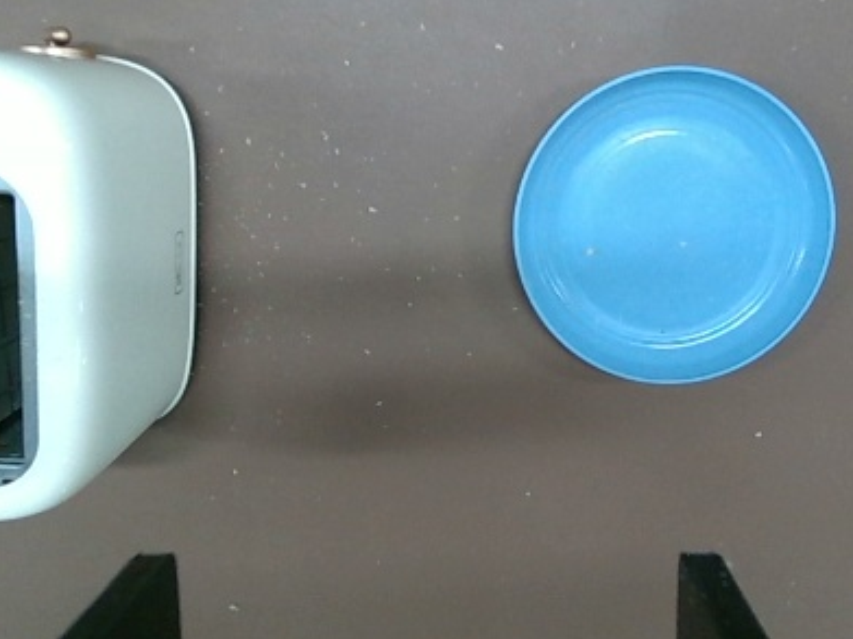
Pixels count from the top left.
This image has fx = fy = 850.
To push the toaster off the farther of the photo's left and right edges, which side of it do I poke, right or left?
left

Could the gripper sweep through the whole right half of the photo and hit the toaster?
no

